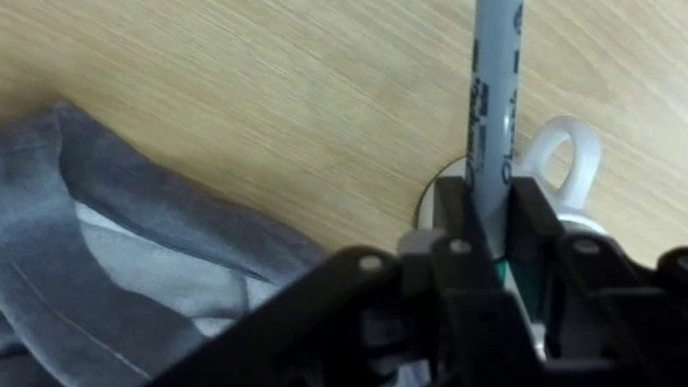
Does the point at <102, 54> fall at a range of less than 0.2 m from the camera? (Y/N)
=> N
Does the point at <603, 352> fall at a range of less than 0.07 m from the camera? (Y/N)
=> N
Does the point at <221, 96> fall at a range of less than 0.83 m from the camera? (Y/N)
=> Y
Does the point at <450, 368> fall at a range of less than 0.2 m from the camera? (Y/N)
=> Y
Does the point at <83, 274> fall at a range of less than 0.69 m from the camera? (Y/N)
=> Y
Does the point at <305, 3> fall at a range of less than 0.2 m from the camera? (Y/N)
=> N
